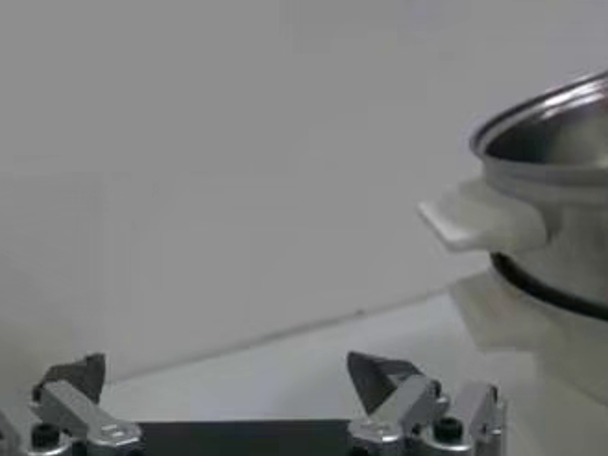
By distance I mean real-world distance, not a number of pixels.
(1) How far off is the spot at x=416, y=327 from the spot at x=156, y=344?
Solution: ~299 millimetres
(2) What's the z-distance of the spot at x=50, y=154 from the camera?
Solution: ~643 millimetres
(3) Could you check if the spot at x=416, y=327 is closer to the camera than 1300 millimetres? Yes or no?
Solution: yes
(4) How far is the spot at x=84, y=270 from me, looking through this camera?
Solution: ~682 millimetres
(5) How much distance separates the camera from the spot at x=100, y=303?
Solution: ~695 millimetres
